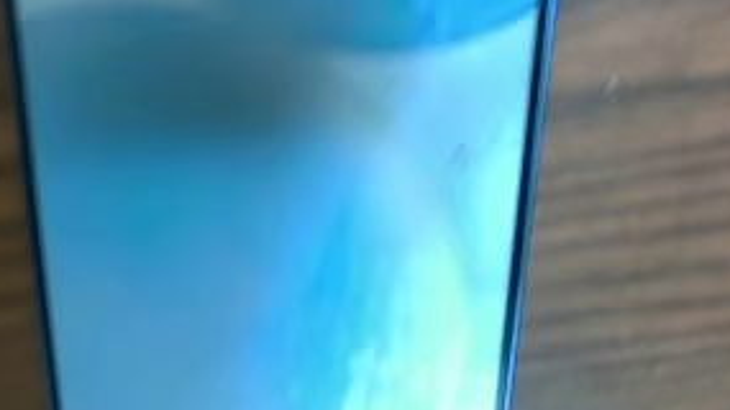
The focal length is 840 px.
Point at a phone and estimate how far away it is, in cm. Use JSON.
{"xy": [280, 21], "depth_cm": 11.3}
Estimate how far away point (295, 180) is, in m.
0.121
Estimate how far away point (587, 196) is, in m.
0.131
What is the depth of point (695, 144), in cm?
12.8
